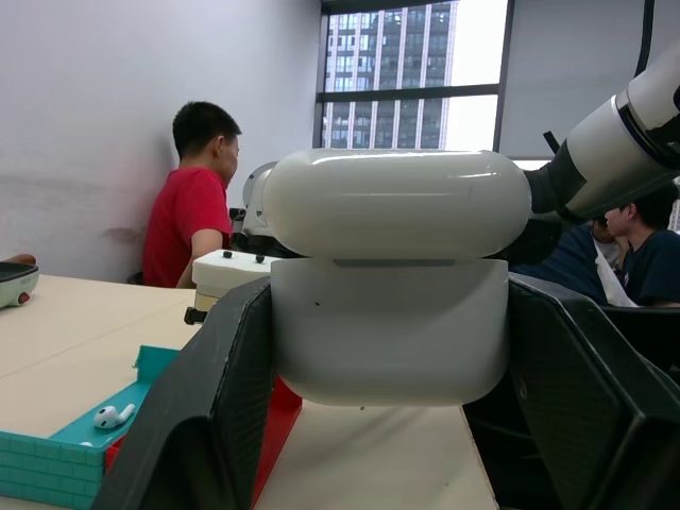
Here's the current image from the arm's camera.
The camera sees point (426, 239) at a depth of 3.0 inches.
Out of point (614, 358) and point (131, 395), the one further from the camera is point (131, 395).
From where the picture was taken, point (397, 267) is about 3.3 inches away.
From point (397, 267) to point (577, 346) it is 1.4 inches.
From the viewpoint of this photo, point (369, 192) is 2.9 inches away.
The camera is separated from point (577, 346) by 2.5 inches.
